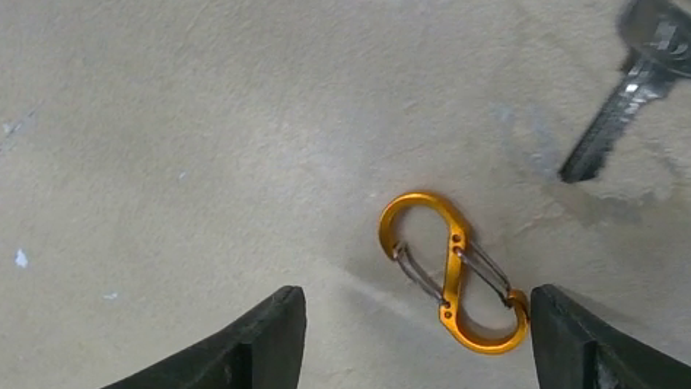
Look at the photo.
the silver key z-depth	12.2 centimeters.
3D distance between the silver key @ (671,45) and the orange hook @ (464,252)	6.9 centimeters.
the orange hook end-to-end length	5.2 centimeters.
